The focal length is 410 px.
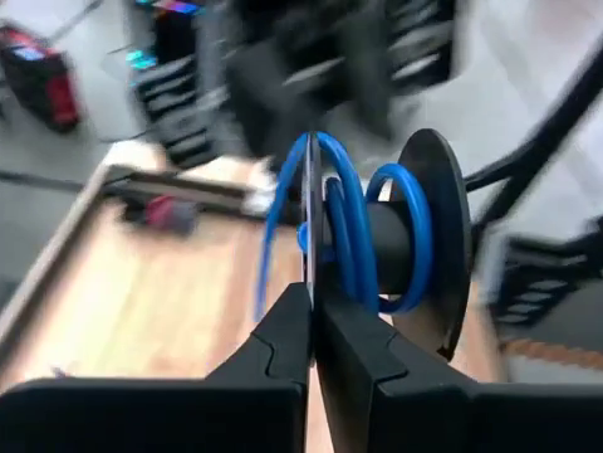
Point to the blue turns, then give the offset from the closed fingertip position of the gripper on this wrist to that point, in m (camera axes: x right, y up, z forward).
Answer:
[348,227], offset (0.011, 0.020, 0.001)

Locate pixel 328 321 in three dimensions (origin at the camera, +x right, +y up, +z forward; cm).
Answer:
(0.5, -1.9, 8.3)

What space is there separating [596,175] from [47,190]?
3124 millimetres

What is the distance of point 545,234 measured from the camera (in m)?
2.175

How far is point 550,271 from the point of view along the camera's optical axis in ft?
2.742

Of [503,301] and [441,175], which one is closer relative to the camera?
[441,175]

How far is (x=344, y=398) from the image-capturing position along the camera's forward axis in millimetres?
74

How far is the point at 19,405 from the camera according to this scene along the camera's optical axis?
33 mm

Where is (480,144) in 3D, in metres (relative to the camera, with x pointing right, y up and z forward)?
(1.129, 0.521, 2.671)

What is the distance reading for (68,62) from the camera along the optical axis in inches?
75.34

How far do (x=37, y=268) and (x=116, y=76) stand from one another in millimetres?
2337

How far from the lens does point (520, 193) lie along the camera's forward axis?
0.699 metres

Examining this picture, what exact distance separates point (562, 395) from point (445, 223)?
0.085 metres

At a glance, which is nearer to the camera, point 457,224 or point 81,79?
point 457,224

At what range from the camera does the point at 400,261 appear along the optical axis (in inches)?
4.86

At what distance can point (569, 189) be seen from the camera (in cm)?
249.9

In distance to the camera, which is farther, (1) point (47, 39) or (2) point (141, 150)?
(1) point (47, 39)

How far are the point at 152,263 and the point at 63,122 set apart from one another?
70.12 inches
